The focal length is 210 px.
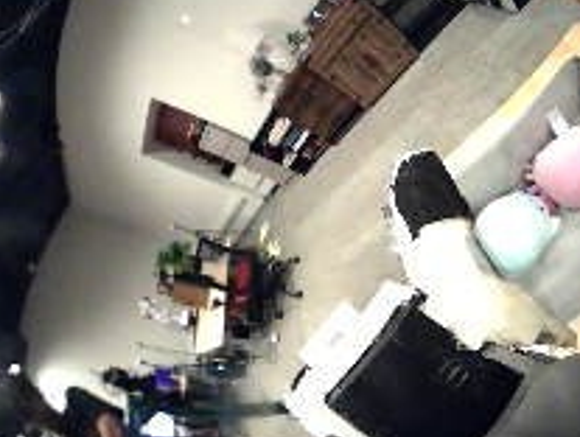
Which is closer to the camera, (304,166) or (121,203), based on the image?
(304,166)

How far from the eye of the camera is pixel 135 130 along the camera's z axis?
2.458m

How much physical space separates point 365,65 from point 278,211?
2243mm

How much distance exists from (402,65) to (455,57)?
553mm

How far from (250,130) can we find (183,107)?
903 millimetres

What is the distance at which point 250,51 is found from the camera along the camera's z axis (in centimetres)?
178.2

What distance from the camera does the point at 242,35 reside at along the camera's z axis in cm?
163.8

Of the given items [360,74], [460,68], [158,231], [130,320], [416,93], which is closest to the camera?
[460,68]

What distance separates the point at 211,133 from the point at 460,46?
285.0 cm

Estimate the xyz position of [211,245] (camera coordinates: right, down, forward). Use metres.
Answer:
(-0.775, 0.269, 2.042)

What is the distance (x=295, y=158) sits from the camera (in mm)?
2714

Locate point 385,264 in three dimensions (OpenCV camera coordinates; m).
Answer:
(0.609, 0.307, 1.280)

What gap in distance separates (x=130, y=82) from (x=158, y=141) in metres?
1.181

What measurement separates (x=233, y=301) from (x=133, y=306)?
9.960ft

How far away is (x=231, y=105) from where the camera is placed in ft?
7.418

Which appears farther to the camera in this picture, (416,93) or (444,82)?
(416,93)

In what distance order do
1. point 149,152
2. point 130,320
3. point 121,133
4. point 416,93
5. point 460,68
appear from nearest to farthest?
point 460,68 → point 416,93 → point 121,133 → point 149,152 → point 130,320

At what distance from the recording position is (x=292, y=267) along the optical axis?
2.315 m

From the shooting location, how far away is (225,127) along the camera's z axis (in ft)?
8.214

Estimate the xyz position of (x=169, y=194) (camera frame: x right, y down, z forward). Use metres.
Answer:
(-2.169, -0.396, 3.522)

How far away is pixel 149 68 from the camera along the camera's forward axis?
5.974 feet

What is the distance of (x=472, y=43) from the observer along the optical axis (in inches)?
36.15
